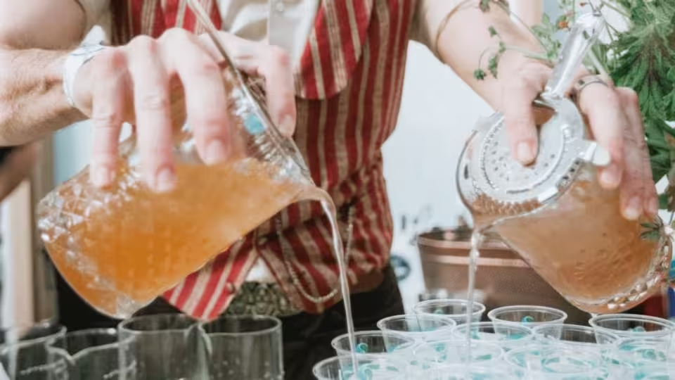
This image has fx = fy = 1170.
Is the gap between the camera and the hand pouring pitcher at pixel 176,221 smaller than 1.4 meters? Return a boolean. true
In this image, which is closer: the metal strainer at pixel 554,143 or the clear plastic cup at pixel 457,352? metal strainer
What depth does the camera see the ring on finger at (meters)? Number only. 0.679
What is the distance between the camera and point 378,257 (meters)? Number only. 1.093
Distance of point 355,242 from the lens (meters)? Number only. 1.070
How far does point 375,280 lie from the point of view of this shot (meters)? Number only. 1.102
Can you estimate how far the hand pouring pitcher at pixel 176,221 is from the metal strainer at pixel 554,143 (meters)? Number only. 0.217
